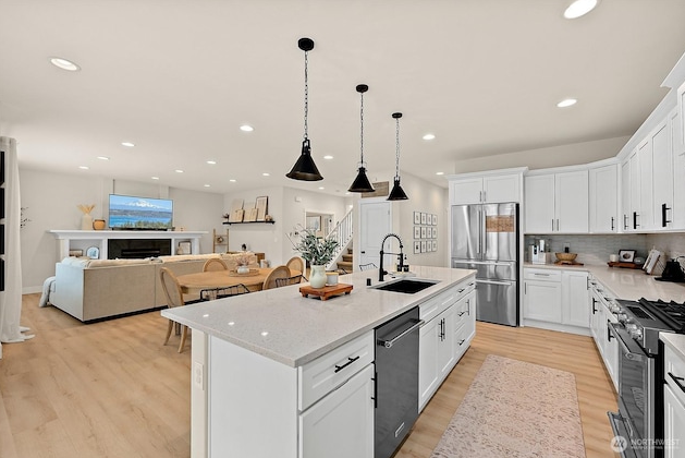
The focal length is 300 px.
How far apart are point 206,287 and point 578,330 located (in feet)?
15.9

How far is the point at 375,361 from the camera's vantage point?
5.14ft

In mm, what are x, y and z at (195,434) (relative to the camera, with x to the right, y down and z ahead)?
(-793, 1107, 1604)

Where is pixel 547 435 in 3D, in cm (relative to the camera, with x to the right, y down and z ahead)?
(141, 142, 205)

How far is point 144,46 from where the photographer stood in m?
2.21

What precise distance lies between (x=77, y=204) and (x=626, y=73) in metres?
10.3

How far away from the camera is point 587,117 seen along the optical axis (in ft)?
11.4

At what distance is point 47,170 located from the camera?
6.87m

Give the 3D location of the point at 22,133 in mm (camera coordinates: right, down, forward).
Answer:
(-4503, -1339, 4215)

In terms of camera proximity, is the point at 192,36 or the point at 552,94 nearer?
the point at 192,36

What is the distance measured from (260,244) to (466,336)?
7.21 m

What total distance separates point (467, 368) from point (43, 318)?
6.28 meters

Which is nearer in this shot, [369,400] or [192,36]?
[369,400]

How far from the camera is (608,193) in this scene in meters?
3.95

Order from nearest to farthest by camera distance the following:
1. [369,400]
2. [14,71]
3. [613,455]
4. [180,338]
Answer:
[369,400], [613,455], [14,71], [180,338]

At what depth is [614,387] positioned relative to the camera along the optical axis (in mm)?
2621

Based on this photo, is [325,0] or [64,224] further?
[64,224]

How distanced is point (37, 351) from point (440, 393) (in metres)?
4.49

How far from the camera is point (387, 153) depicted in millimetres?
5065

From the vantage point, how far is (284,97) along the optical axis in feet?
9.97

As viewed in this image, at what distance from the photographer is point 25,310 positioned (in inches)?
207

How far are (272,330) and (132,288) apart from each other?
4.67m

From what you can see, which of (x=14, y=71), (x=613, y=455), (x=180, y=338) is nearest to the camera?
(x=613, y=455)
